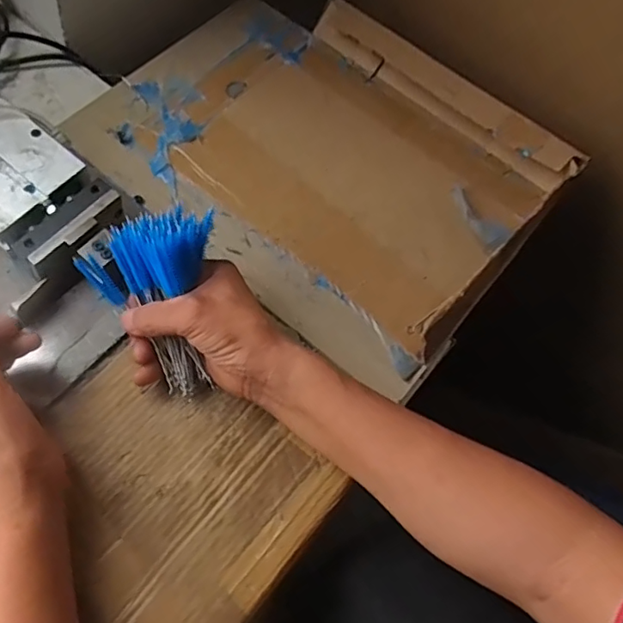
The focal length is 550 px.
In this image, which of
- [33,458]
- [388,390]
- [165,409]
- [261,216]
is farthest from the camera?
[261,216]

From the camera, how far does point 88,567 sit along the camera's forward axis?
35.8 cm

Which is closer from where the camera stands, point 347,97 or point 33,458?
point 33,458

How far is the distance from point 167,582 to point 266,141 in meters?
0.415

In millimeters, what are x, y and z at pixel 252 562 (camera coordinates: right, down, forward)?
(-45, 185, 390)

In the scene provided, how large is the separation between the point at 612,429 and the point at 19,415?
942 mm

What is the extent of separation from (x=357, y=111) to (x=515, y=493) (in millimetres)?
414

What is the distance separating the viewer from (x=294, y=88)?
60.9cm

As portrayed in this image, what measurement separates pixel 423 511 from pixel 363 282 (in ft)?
0.683

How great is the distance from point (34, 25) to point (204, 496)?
537 millimetres

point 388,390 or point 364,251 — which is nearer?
point 388,390

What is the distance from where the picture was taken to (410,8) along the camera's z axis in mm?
740

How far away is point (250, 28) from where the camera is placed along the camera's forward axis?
0.635 meters

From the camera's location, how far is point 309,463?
1.418 ft

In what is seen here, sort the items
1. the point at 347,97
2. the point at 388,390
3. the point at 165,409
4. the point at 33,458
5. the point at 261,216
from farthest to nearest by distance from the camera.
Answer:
the point at 347,97 → the point at 261,216 → the point at 388,390 → the point at 165,409 → the point at 33,458

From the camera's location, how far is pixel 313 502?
0.420m

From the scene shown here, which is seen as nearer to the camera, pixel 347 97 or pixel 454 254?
pixel 454 254

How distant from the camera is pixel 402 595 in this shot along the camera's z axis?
18.80 inches

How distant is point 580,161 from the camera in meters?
0.593

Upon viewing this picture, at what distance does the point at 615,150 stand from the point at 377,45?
0.964 ft

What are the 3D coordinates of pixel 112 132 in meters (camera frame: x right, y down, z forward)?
(-0.195, -0.172, 0.521)

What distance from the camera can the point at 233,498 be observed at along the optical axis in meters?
0.409

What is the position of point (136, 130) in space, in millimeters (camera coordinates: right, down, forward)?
(-175, -177, 534)
